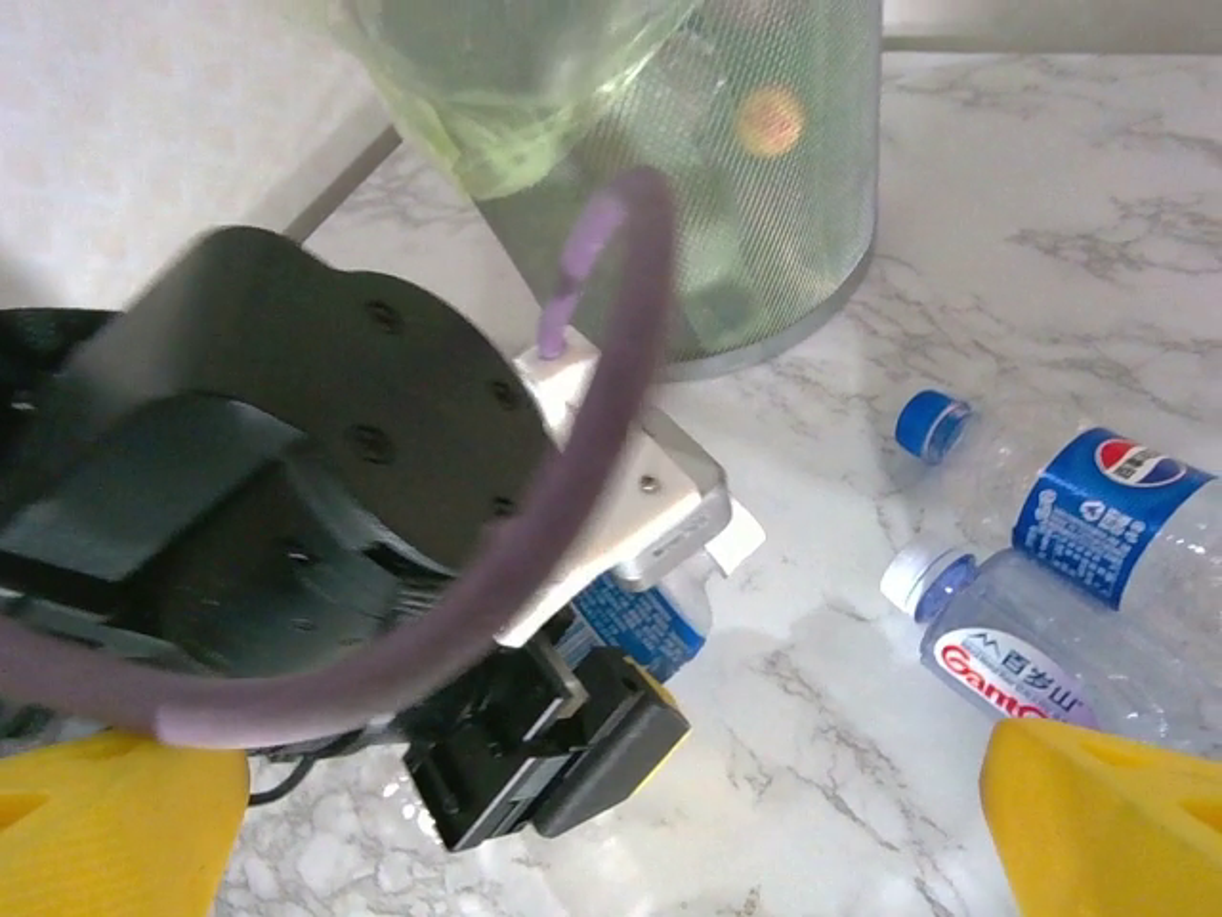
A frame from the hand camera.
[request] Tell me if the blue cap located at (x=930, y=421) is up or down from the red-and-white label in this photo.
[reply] Up
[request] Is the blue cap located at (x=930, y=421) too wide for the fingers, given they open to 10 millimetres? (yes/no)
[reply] Yes
